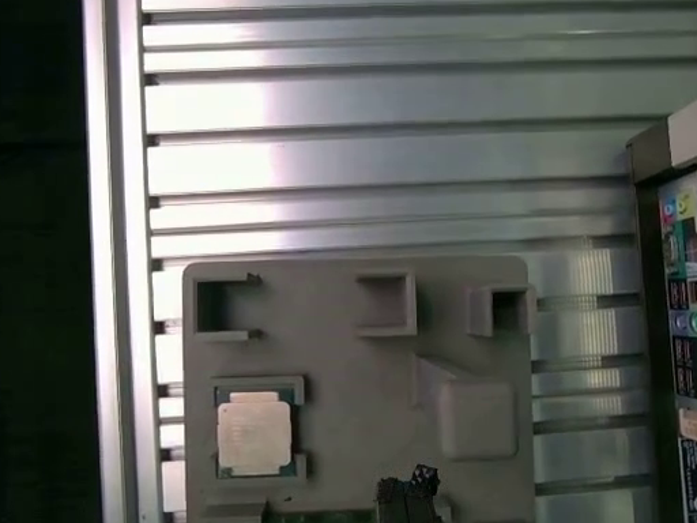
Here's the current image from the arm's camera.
| depth at the bench at (x=385, y=134) (centimetres) | 36 |
| estimated 3D distance, the bench at (x=385, y=134) to the grey fixture at (x=345, y=352) (centimetres) | 14 |
| the cpu at (x=253, y=435) depth from viewpoint (centimetres) | 32 |
